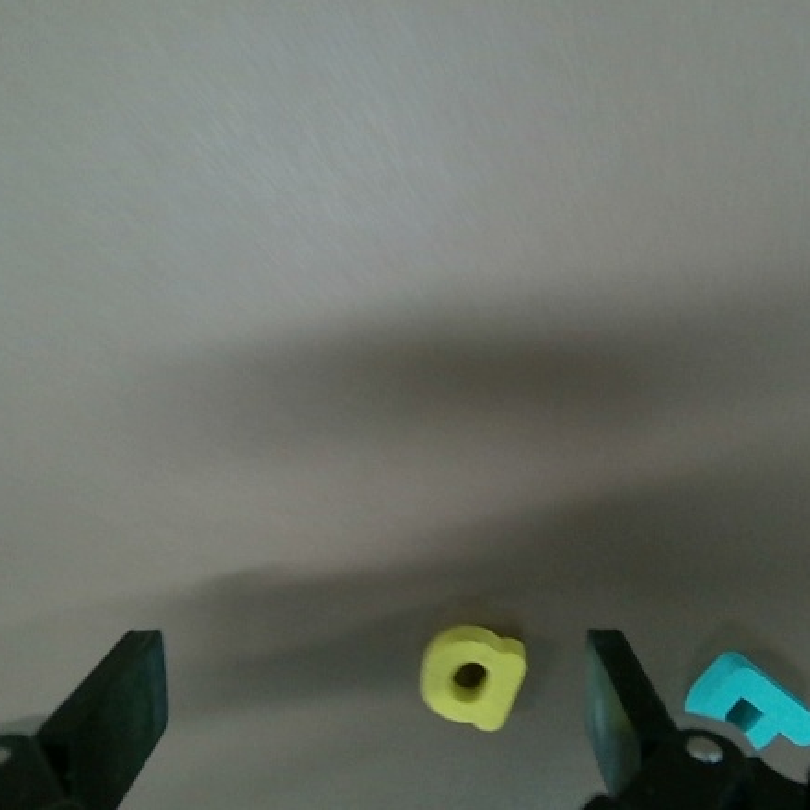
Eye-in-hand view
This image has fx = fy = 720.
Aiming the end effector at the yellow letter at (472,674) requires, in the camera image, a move down.
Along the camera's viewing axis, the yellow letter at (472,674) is twenty centimetres out.
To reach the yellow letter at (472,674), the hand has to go right.
